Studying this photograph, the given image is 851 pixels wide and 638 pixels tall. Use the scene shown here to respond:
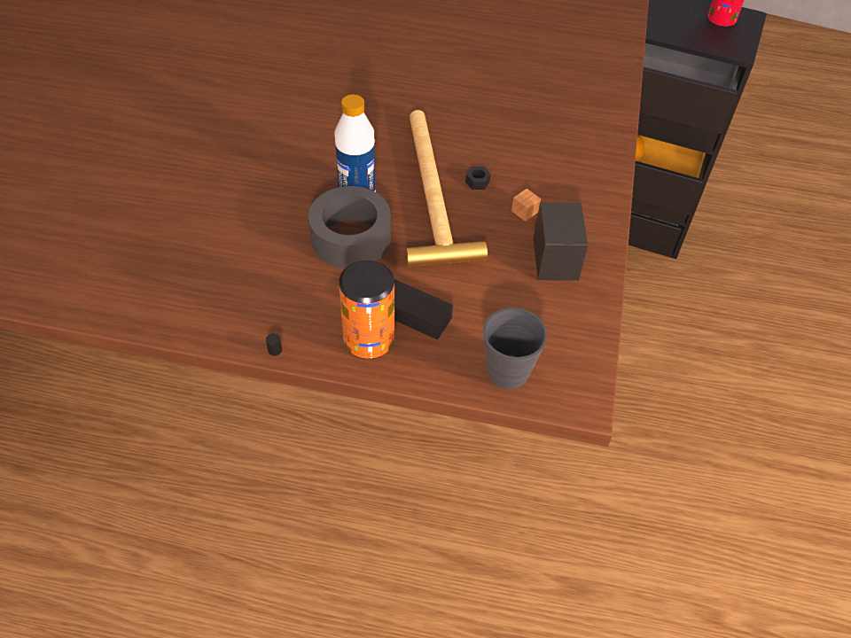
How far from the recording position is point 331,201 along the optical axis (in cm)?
119.2

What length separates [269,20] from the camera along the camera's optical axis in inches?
60.18

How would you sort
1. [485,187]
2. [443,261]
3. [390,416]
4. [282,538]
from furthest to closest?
1. [390,416]
2. [282,538]
3. [485,187]
4. [443,261]

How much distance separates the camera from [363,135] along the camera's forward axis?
115.4 centimetres

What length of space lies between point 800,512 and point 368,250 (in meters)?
1.286

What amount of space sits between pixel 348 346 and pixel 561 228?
0.324 m

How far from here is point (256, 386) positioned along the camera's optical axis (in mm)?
2060

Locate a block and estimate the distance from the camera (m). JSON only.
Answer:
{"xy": [559, 241], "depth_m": 1.123}

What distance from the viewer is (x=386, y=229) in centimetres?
116.7

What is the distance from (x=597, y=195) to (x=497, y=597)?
90.9 cm

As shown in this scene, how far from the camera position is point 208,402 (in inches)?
79.88

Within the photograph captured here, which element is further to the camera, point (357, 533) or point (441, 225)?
point (357, 533)

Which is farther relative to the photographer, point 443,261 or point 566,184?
point 566,184

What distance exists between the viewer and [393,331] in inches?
42.41

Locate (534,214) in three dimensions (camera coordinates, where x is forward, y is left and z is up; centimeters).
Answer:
(125.1, -15.9, 15.3)

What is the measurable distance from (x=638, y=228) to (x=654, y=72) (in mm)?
548

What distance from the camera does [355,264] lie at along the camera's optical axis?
1.024m

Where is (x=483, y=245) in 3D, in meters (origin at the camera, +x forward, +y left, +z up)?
(1.178, -0.080, 0.102)
